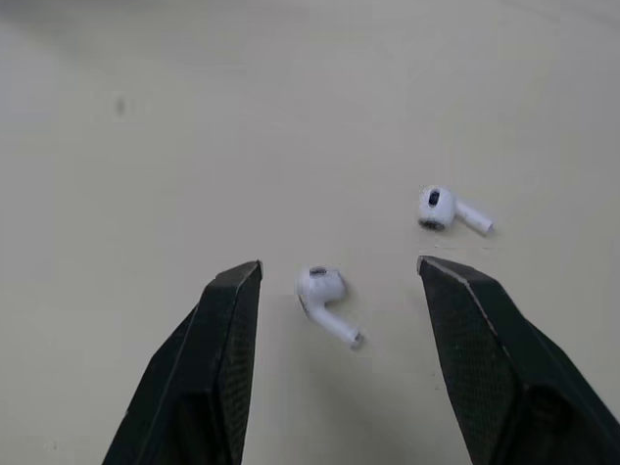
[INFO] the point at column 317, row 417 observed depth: 103mm.
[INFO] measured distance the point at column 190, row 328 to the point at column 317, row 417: 53mm.
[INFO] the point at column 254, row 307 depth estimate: 91mm.
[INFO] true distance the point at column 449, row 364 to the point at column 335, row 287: 57mm.
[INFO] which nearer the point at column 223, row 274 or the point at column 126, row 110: The point at column 223, row 274.
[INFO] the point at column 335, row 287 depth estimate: 135mm.
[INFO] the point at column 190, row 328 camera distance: 68mm.
